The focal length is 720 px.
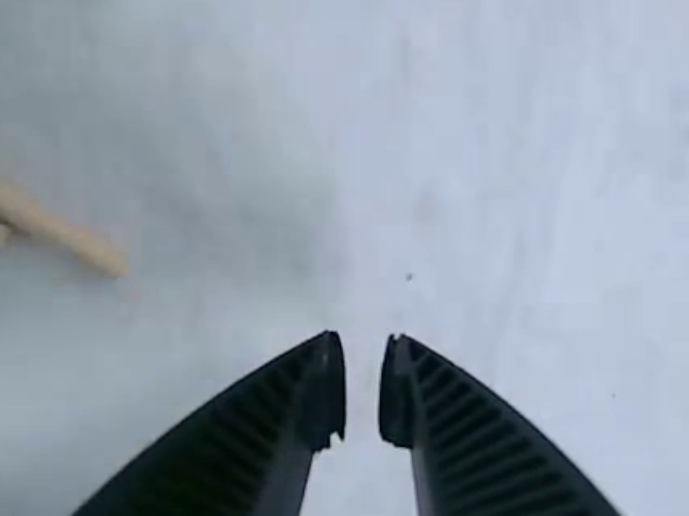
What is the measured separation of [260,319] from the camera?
177 millimetres

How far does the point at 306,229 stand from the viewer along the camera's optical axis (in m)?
0.174

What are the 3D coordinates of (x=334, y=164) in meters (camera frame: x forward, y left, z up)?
(0.172, 0.002, 0.022)

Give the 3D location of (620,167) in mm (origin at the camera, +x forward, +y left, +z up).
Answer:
(184, -72, 23)

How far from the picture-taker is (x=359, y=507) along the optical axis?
0.193 metres

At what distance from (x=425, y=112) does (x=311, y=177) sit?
0.032 metres

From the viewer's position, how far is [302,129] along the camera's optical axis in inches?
6.66

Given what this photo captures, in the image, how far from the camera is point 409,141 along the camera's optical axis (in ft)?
0.571

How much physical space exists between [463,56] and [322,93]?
3.5 cm

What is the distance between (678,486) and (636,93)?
11.5cm

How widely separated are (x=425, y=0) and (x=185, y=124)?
0.063 meters

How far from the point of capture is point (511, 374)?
19.2 cm

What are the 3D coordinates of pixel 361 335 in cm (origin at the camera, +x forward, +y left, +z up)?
(18.1, -0.4, -2.0)

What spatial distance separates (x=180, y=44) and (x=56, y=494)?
0.362 feet

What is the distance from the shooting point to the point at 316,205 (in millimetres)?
173

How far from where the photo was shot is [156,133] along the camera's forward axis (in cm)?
16.4

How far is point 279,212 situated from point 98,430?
0.222 ft

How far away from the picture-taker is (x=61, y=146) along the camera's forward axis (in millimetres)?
162
